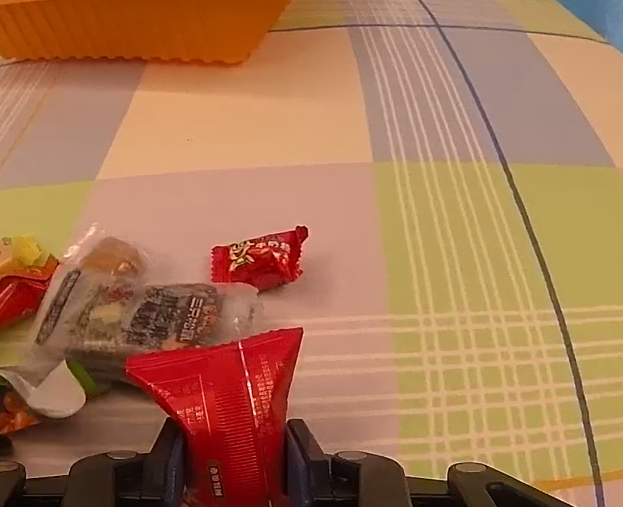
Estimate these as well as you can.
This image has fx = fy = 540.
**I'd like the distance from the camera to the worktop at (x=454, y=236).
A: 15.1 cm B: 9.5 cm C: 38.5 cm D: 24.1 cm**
D

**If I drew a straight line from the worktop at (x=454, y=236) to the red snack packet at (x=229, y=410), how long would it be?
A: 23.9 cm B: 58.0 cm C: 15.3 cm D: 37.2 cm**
C

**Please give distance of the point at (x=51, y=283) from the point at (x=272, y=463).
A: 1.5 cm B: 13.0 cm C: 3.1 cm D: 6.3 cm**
B

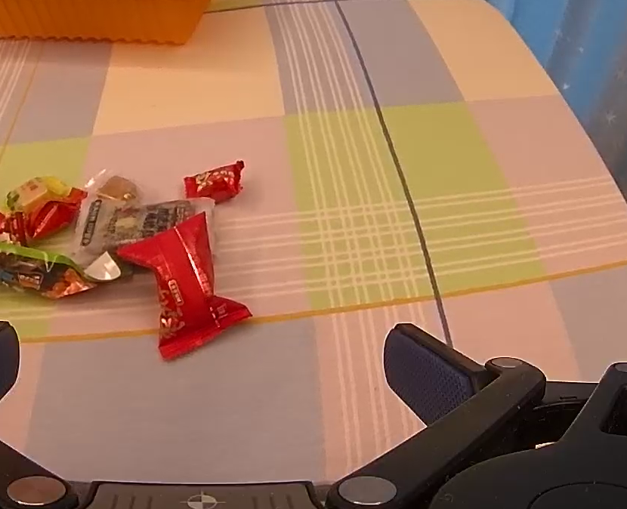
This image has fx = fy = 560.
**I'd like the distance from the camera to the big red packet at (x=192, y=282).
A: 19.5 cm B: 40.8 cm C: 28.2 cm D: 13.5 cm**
C

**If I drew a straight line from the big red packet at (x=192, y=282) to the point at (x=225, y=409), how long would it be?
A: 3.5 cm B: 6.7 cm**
B

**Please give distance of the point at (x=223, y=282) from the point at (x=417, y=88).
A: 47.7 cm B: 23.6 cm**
B

